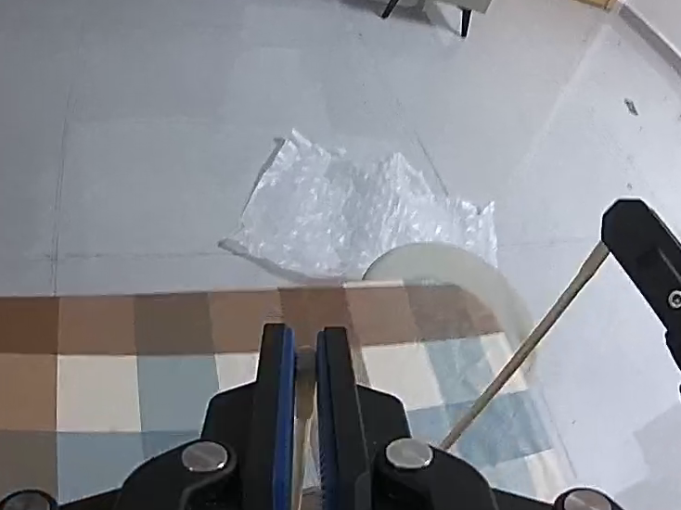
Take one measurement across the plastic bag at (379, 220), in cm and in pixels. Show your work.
Actual size ≈ 49.6 cm
Endpoints: (252, 193), (496, 246)
Apparent size = sqrt((496 - 252)^2 + (246 - 193)^2) = 250 px
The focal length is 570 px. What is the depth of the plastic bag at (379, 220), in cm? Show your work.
Distance from the camera = focal length * actual size / apparent size = 570 * 49.6 / 250 = 113.1 cm
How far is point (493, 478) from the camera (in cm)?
42.1
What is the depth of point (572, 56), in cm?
203.2
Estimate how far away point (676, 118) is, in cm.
199.1
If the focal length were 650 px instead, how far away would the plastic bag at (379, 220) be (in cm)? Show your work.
Distance from the camera = focal length * actual size / apparent size = 650 * 49.6 / 250 = 129.0 cm
